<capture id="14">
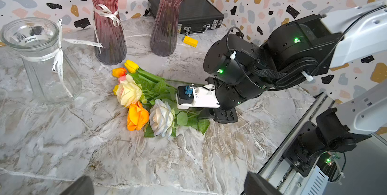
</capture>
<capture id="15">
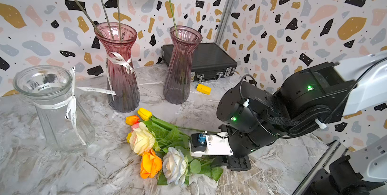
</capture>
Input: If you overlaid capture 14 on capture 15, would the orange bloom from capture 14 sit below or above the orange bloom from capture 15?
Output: Above.
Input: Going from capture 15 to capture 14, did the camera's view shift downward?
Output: Yes.
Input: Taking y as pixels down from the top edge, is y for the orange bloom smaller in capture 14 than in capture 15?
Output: Yes.
